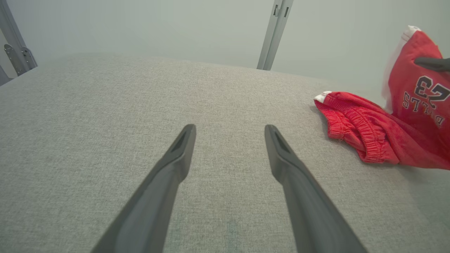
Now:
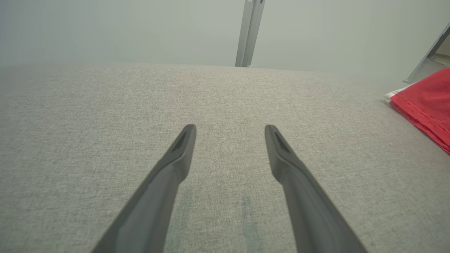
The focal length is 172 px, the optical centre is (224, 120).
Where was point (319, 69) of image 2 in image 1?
[334, 80]
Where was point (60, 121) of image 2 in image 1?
[139, 91]
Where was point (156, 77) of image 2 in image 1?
[198, 71]
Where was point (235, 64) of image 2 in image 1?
[257, 68]
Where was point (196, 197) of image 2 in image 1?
[228, 140]
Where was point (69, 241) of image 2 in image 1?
[158, 150]
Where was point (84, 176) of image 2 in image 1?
[162, 121]
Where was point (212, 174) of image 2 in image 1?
[238, 131]
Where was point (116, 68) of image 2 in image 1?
[168, 62]
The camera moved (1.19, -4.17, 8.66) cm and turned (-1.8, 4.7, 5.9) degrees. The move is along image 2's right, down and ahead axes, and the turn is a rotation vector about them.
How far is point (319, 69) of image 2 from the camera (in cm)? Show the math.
Same point in image 1: (334, 80)
Lens distortion: small
Without the rotation = (334, 80) rotated by (1.8, -4.7, -5.9) degrees = (311, 66)
Shift in x = 311 − 319 = -8 px, too small to triangulate
Estimated depth ≈ 80.1 cm
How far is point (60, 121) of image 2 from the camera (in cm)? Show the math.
Same point in image 1: (139, 91)
Lens distortion: too large to triangulate
Estimated depth ≈ 17.8 cm
